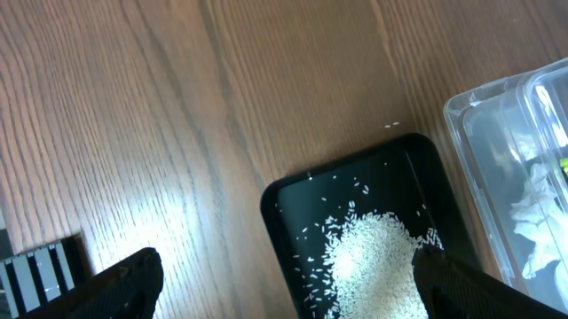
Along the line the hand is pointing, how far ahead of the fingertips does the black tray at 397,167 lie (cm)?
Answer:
21.6
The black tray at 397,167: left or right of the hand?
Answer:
right
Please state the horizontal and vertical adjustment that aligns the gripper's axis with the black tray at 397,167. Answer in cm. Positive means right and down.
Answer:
[12.5, 7.7]
